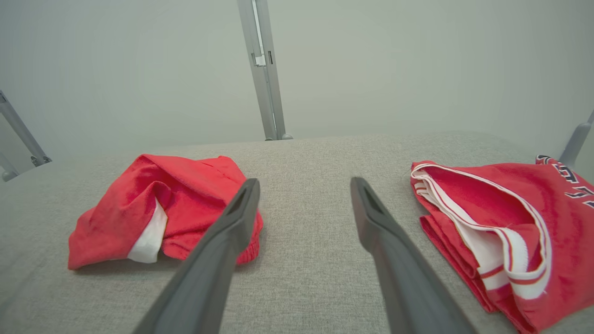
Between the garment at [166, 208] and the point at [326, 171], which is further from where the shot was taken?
the point at [326, 171]

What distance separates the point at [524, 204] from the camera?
~196 mm

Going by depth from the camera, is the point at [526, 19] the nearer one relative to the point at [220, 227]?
no

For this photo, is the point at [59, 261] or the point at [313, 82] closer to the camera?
the point at [59, 261]

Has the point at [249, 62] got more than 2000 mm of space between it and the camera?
no

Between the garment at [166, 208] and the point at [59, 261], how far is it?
~150 mm

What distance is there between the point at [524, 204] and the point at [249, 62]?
~667 mm

